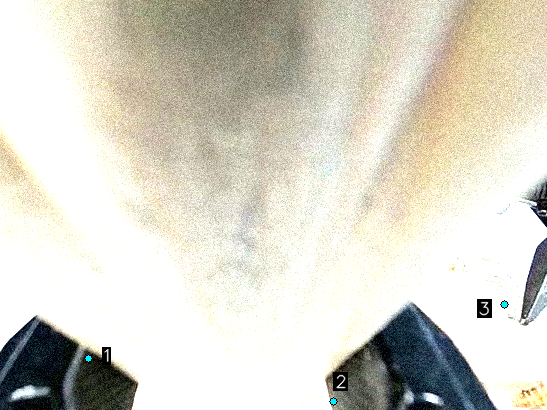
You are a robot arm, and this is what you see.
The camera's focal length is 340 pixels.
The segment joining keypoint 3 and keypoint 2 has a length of 16.0 centimetres.
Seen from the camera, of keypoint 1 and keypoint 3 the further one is keypoint 3.
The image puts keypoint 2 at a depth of 7.5 centimetres.
